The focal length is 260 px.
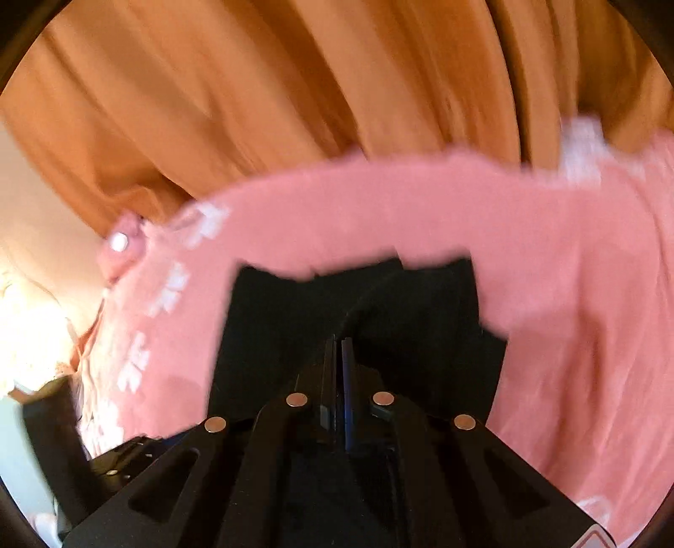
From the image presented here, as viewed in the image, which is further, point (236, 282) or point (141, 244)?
point (141, 244)

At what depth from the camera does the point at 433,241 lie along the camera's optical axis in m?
0.229

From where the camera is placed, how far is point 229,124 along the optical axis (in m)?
0.308

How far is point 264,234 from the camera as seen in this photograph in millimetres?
346

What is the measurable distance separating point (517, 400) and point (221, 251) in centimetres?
40.5

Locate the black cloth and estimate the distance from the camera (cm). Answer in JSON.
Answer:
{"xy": [286, 320], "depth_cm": 22.4}

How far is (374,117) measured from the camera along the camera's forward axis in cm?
25.8

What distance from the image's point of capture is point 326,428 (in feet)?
0.232

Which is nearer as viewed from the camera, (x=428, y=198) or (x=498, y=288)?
(x=498, y=288)

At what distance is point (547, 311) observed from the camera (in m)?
0.149

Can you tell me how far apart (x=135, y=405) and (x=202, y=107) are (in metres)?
0.446

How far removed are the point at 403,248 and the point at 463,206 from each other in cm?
8.2

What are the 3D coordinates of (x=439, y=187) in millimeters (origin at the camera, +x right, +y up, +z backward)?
(114, 109, -264)

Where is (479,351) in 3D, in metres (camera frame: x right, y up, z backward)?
(0.099, -0.046, -0.159)

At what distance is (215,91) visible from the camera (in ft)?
0.823

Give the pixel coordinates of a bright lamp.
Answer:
(25, 333)

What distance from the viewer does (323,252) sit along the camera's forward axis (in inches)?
11.04

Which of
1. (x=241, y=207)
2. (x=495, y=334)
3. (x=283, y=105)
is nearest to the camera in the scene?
(x=495, y=334)
